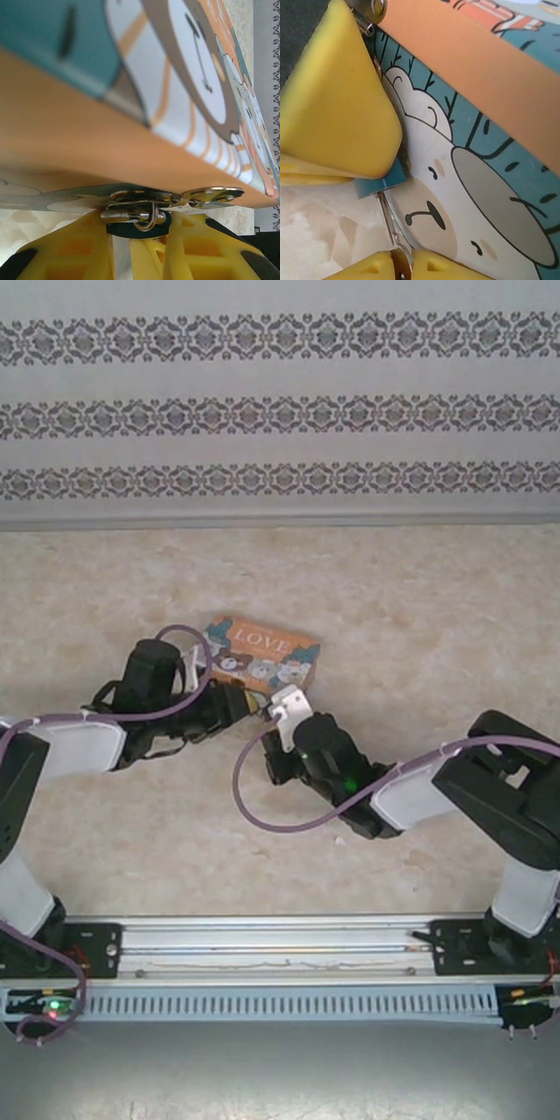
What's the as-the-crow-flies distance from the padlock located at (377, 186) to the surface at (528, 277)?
About 42 mm.

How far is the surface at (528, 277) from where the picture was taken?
About 68 mm.

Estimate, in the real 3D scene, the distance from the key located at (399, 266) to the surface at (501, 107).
About 49 mm.

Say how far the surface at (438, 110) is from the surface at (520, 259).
About 37 mm.

